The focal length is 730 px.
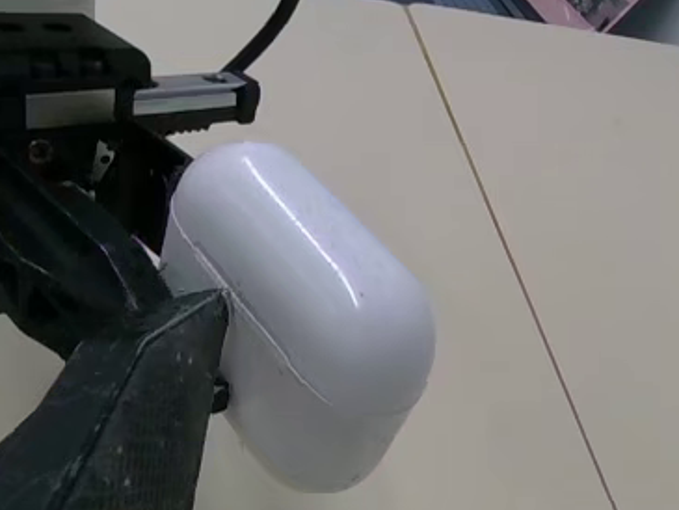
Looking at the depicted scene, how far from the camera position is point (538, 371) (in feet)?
1.143

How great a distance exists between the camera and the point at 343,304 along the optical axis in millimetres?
99

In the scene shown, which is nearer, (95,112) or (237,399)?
(237,399)

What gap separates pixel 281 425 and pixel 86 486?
0.158ft

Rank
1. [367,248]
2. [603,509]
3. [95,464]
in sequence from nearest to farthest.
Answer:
[95,464] → [367,248] → [603,509]

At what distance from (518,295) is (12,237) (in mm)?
297

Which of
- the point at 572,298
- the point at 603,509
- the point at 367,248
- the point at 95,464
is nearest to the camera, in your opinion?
the point at 95,464

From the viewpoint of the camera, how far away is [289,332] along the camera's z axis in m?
0.103

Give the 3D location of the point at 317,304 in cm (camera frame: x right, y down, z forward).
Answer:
(-0.3, 0.7, 10.0)

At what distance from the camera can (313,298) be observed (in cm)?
10.1

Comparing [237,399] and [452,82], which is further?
[452,82]

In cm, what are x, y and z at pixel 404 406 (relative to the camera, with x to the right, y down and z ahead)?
(0.9, 2.2, 10.5)

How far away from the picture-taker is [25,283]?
13.3 centimetres

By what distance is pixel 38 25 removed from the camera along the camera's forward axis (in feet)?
0.535

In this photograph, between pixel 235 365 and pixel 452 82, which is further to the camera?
pixel 452 82

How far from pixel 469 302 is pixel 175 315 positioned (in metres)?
0.300

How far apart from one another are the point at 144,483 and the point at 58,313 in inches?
2.41

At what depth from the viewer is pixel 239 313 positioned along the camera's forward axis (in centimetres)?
11.1

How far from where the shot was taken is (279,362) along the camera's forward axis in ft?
0.347

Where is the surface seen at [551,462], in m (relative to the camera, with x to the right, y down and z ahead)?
(0.092, 0.090, 0.309)

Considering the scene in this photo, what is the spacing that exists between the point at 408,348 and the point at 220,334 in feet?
0.083

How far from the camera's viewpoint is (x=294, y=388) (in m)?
0.105
